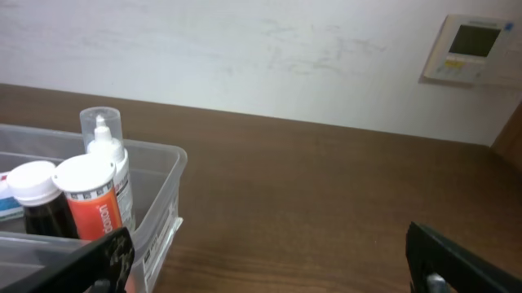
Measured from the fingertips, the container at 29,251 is 6.4 inches away.
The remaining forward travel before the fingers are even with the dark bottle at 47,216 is 3.1 inches.
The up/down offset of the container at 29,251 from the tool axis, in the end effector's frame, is 2.3 inches down.
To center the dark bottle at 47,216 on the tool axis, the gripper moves 6.1 inches left and 2.2 inches down.
